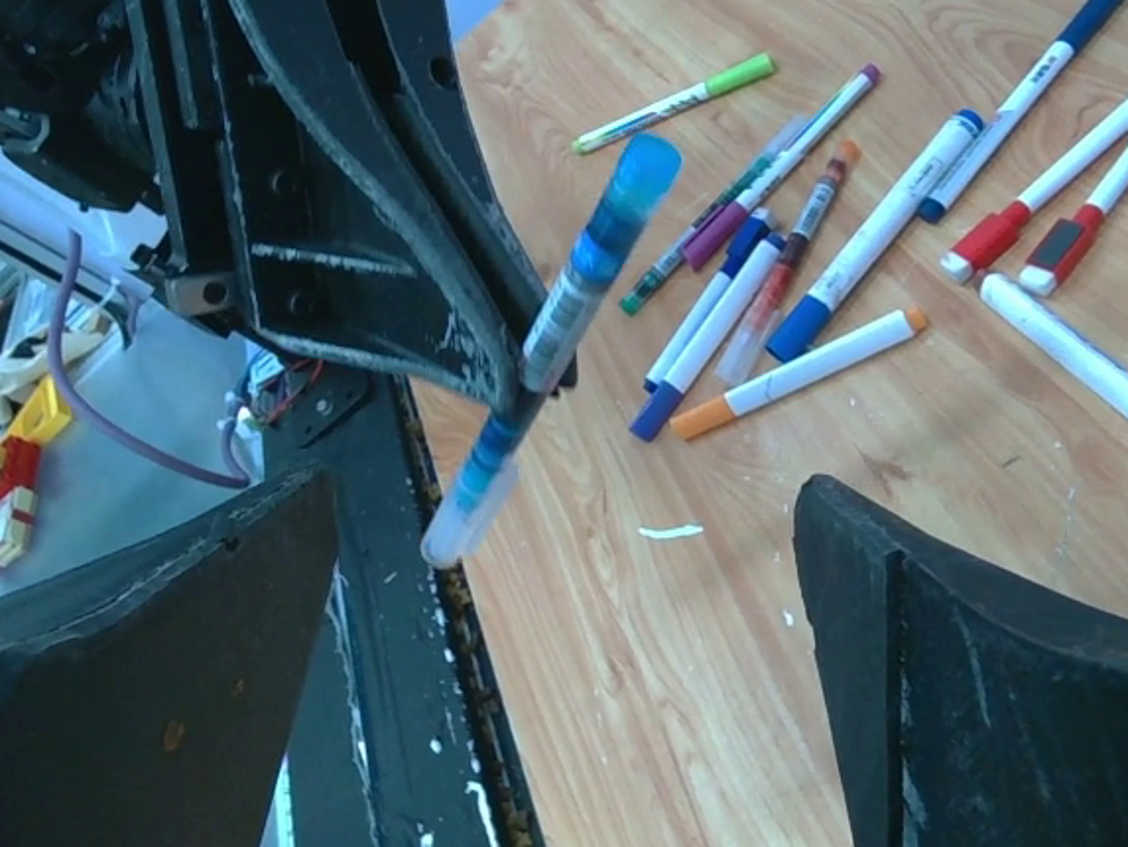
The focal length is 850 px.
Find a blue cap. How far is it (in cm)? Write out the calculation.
Location: (794, 335)
Edge pixels: (776, 359), (820, 301)
Apparent size = sqrt((820 - 776)^2 + (359 - 301)^2) = 73 px
Actual size ≈ 3.3 cm
Distance from the camera = focal length * actual size / apparent size = 850 * 3.3 / 73 = 38.4 cm
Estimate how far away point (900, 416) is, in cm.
34.9
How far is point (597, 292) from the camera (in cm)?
15.3
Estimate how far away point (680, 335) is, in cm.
42.6
